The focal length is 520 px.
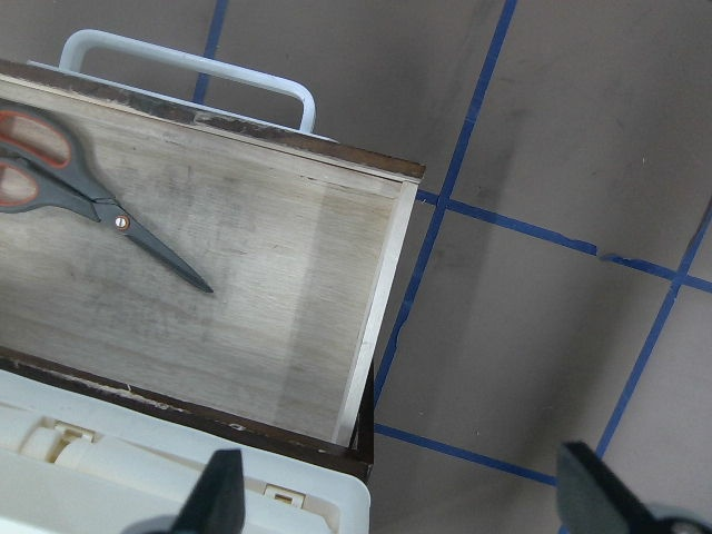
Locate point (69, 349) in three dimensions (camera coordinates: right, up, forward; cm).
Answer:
(-21.6, -6.1, 38.7)

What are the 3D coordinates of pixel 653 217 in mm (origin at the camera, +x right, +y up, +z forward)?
(274, 48, 478)

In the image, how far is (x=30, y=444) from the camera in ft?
0.859

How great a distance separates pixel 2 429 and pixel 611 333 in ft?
1.608

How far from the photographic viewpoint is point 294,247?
14.81 inches

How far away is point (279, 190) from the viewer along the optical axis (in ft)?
1.224

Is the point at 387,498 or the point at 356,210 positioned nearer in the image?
the point at 356,210

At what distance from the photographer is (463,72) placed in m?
0.459

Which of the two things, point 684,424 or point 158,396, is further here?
point 684,424

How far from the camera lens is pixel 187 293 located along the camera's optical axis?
379 mm

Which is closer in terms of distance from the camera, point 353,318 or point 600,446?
point 353,318

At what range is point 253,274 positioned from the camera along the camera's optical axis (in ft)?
1.241

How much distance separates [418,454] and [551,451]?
0.135 metres

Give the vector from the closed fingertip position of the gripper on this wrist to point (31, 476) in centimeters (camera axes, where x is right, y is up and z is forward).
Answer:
(-16.8, -4.2, 8.5)

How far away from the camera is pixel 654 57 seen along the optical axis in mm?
450

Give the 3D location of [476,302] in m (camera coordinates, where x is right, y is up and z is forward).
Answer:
(0.115, -0.032, 0.499)

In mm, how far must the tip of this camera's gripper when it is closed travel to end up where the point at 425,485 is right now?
420

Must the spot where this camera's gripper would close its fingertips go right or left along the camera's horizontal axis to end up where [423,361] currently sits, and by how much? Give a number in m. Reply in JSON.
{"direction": "right", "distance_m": 0.053}

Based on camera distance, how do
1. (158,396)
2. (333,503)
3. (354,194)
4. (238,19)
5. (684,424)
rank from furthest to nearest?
(684,424) → (238,19) → (354,194) → (158,396) → (333,503)

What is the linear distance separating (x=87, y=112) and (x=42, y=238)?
0.111 meters

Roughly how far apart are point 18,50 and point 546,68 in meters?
0.478

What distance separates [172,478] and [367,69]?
36.2 centimetres

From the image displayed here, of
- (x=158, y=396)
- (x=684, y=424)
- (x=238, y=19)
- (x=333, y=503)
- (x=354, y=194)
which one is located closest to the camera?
(x=333, y=503)

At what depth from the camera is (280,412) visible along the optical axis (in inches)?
15.34

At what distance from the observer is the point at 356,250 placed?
1.230ft

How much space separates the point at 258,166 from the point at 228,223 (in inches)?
1.83

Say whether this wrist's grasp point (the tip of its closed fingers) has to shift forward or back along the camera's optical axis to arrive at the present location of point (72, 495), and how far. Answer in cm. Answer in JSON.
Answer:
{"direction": "forward", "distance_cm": 8.3}
